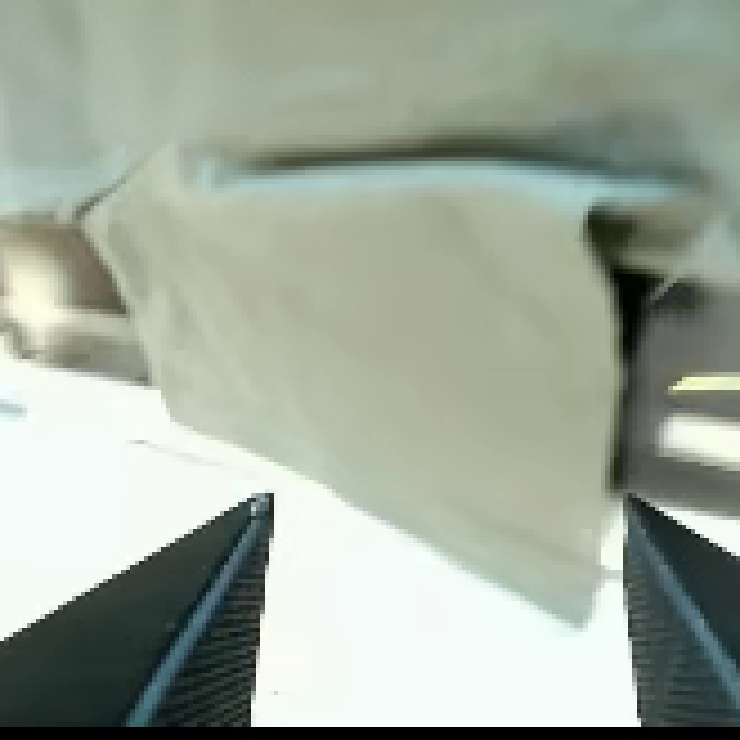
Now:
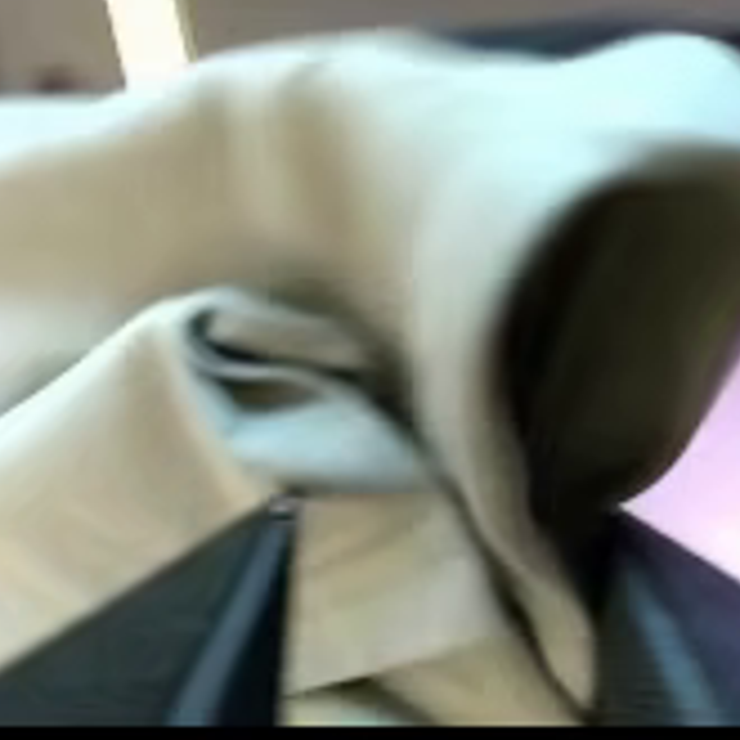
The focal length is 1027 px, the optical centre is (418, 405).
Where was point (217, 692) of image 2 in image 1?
on the gripper
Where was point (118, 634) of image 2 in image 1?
on the gripper
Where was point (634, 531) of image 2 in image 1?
on the gripper
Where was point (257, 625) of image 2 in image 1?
on the gripper
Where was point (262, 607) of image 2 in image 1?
on the gripper
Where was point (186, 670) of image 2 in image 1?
on the gripper
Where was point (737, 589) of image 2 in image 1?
on the gripper
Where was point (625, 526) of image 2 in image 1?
on the gripper
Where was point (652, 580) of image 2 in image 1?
on the gripper
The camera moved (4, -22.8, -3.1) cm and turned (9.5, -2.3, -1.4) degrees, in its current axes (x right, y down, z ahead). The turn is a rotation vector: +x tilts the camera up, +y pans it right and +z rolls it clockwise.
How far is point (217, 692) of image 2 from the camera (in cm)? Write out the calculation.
Same point in image 1: it moves with the camera, so can't triangulate
Depth by eye ~ 12.1 cm
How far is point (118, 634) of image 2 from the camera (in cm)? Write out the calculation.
Same point in image 1: it moves with the camera, so can't triangulate
Depth by eye ~ 11.5 cm
